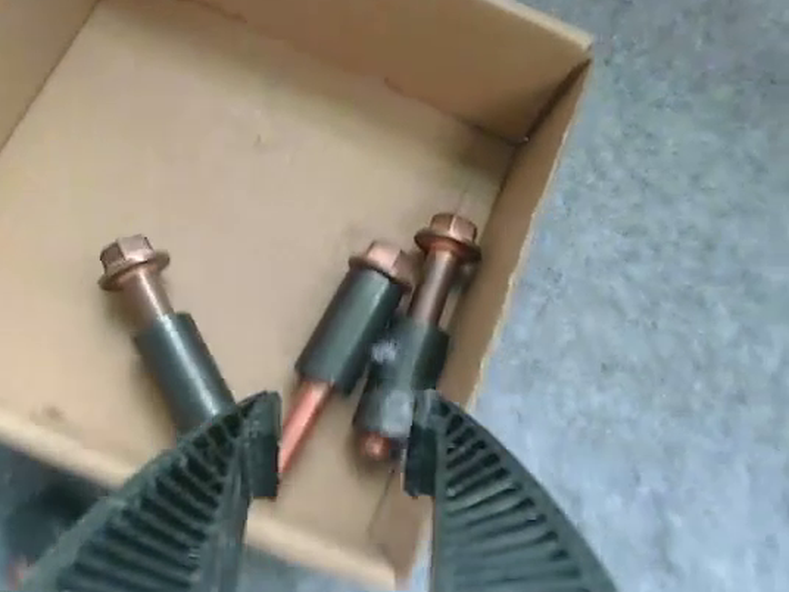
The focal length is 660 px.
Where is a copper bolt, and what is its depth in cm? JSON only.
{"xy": [133, 265], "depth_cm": 18.4}
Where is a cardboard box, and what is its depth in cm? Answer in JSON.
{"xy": [267, 100], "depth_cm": 21.9}
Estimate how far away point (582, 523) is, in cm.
19.4
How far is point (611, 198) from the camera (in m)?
0.223
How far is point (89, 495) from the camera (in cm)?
18.3
